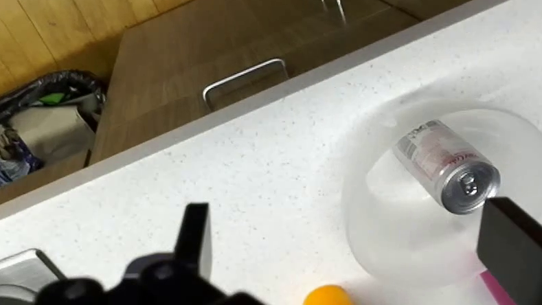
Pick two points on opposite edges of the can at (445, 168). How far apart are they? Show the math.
Actual size ≈ 5.3 cm
Endpoints: (424, 188), (471, 145)
Size in pixels = √((471 − 424)² + (188 − 145)²) = 64 px
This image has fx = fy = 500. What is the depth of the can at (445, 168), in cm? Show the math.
Depth = focal length × actual size ÷ size in pixels = 500 × 5.3 ÷ 64 = 41.4 cm
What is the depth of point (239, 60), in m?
0.70
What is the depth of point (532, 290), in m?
0.13
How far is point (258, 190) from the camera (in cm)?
52.6
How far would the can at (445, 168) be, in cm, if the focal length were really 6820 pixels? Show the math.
Depth = focal length × actual size ÷ size in pixels = 6820 × 5.3 ÷ 64 = 564.8 cm
